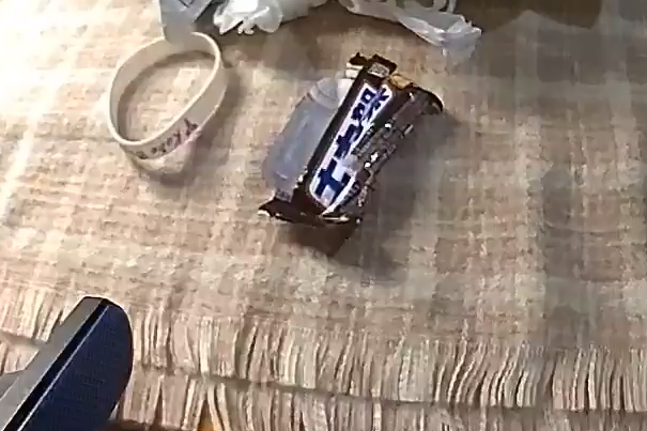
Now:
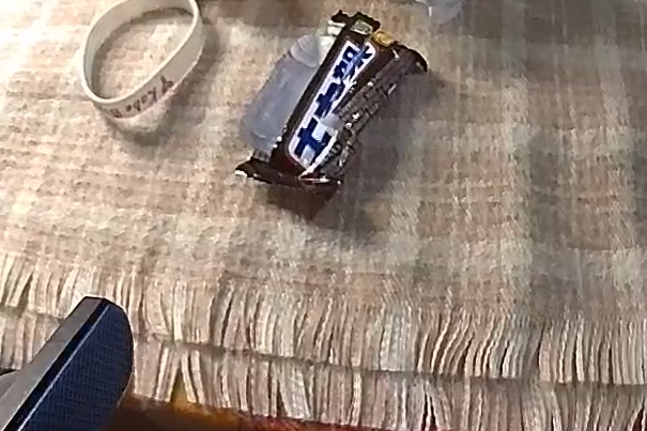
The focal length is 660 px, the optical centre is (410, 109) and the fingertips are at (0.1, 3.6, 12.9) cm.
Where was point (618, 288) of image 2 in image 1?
[630, 318]
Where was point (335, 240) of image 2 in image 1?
[355, 276]
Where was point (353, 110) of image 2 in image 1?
[371, 151]
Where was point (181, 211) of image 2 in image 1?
[206, 249]
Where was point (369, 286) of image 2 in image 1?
[388, 319]
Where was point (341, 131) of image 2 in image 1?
[359, 172]
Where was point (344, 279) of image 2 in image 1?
[365, 313]
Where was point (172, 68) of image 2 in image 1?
[196, 111]
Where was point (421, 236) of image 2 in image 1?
[439, 271]
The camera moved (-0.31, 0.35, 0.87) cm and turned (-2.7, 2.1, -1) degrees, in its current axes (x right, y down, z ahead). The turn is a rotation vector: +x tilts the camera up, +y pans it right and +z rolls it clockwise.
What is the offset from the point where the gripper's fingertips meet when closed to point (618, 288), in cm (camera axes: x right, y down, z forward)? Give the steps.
Same point in image 1: (630, 318)
Lens distortion: too large to triangulate
Depth ≈ 21.1 cm
Right of the camera ≈ 7.1 cm
Down from the camera ≈ 6.1 cm
Offset = (right, down, depth) − fingertips = (7.1, 6.1, 21.1) − (0.1, 3.6, 12.9) = (7.0, 2.5, 8.2) cm
Would the fingertips close on that exact spot? no
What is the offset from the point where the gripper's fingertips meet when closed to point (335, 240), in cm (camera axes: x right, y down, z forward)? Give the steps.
Same point in image 1: (355, 276)
Lens distortion: small
Corrected for the turn = (355, 276) rotated by (2.7, -2.1, 1) degrees = (329, 243)
Disparity in x = 329 − 335 = -6 px, too small to triangulate
Depth ≈ 22.7 cm
Right of the camera = (x − centre x) × depth ÷ focal length = (335 − 410) × 22.7 ÷ 660 = -2.6 cm
Down from the camera = (y − centre y) × depth ÷ focal length = (240 − 109) × 22.7 ÷ 660 = 4.5 cm
Offset = (right, down, depth) − fingertips = (-2.6, 4.5, 22.7) − (0.1, 3.6, 12.9) = (-2.7, 0.9, 9.8) cm
Would the fingertips close on that exact spot? no
